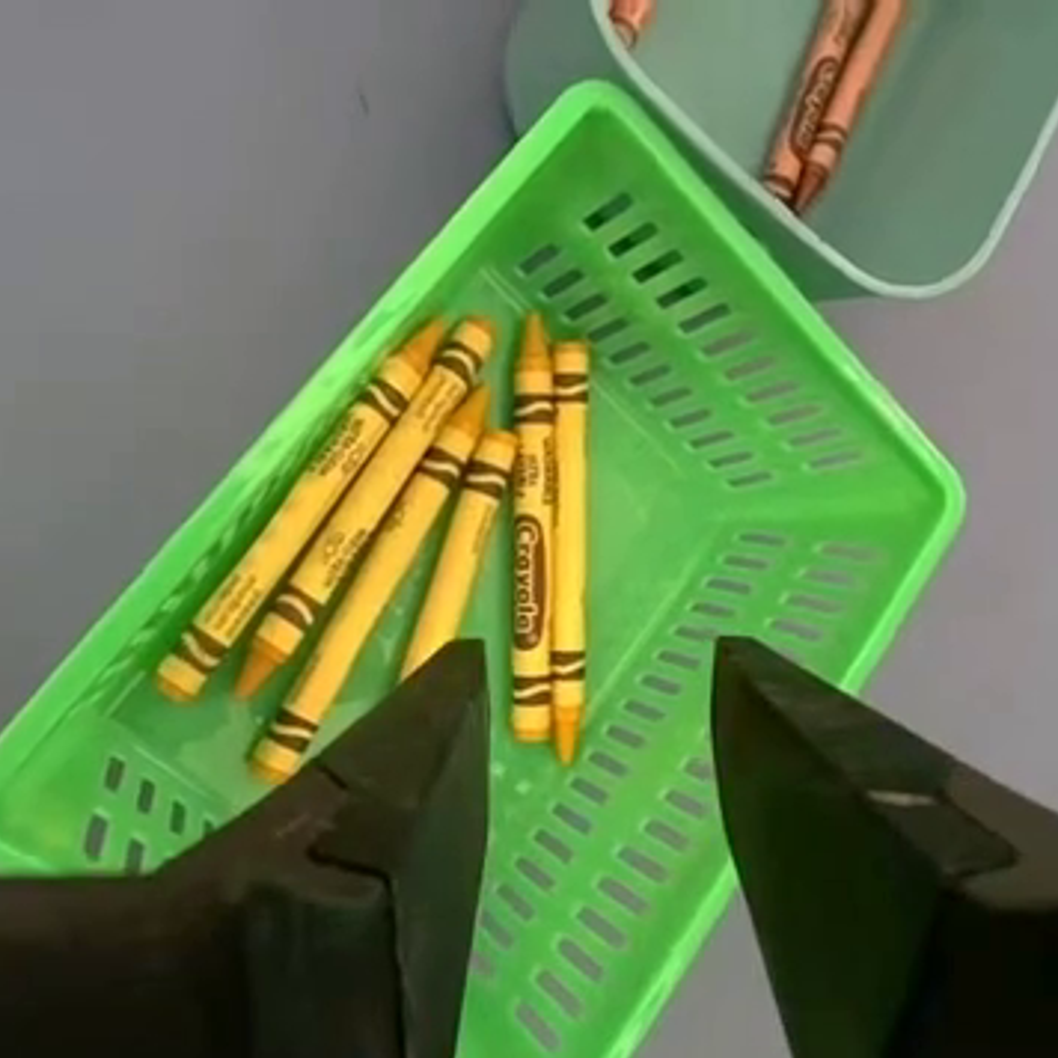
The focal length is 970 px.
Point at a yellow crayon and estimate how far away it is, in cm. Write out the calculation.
Position in the image: (221, 622)
Edge pixels: (166, 694), (442, 321)
Size in pixels = sqrt((442 - 166)^2 + (694 - 321)^2) = 464 px
Real size: about 9.1 cm
Depth = focal length * real size / size in pixels = 970 * 9.1 / 464 = 19.0 cm
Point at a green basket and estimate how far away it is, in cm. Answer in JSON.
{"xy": [774, 488], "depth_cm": 22.0}
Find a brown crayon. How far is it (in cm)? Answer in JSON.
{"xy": [806, 108], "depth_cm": 23.4}
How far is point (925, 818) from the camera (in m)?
0.066
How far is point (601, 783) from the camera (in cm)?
20.7
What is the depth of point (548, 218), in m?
0.188
